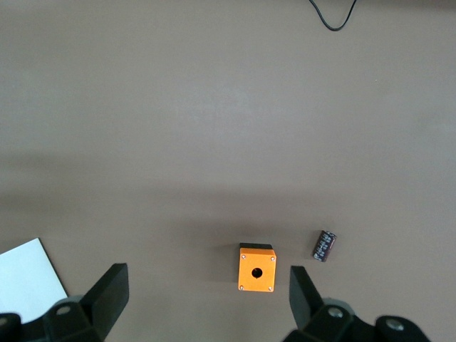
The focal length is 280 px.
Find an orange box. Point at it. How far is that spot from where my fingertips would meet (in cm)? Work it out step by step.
Where the fingertips would meet: at (211, 272), depth ≈ 16.4 cm
Orange box: at (257, 258), depth ≈ 55.6 cm
Ahead = object depth − fingertip depth = 55.6 − 16.4 = 39.2 cm
Right of the fingertips ≈ 6.7 cm
Down from the fingertips ≈ 11.4 cm
Total distance = √(ahead² + right² + down²) = √(39.2² + 6.7² + 11.4²) = 41.4 cm
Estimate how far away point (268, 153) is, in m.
0.59
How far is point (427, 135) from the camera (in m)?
0.58
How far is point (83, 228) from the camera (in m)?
0.61
